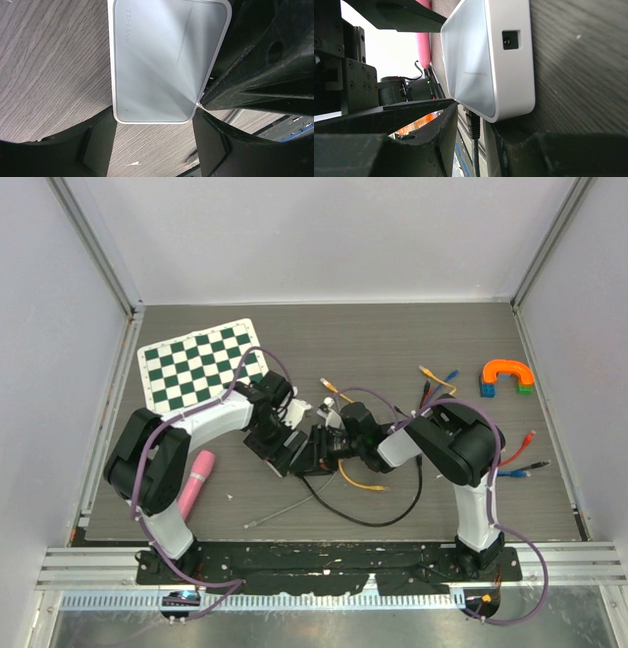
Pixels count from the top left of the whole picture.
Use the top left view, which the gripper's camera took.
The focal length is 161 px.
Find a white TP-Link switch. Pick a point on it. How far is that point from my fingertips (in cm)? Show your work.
Where the fingertips would meet: at (153, 108), depth ≈ 14.9 cm
White TP-Link switch: at (162, 62), depth ≈ 10.4 cm
Ahead = object depth − fingertip depth = 10.4 − 14.9 = -4.5 cm
Right of the fingertips ≈ 0.7 cm
Down from the fingertips ≈ -3.5 cm
Distance = √(ahead² + right² + down²) = √((-4.5)² + 0.7² + (-3.5)²) = 5.7 cm
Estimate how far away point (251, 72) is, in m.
0.073
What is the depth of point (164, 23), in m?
0.089
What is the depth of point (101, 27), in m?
0.108
